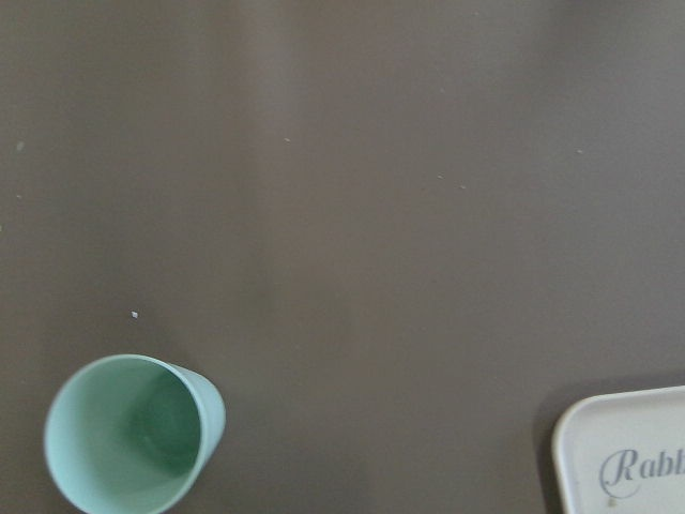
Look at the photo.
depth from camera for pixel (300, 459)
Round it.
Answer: ~31 cm
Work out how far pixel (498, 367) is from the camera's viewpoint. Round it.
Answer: ~32 cm
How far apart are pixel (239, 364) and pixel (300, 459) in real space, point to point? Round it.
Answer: ~7 cm
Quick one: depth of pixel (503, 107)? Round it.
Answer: ~35 cm
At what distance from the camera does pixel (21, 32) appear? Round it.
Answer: ~37 cm
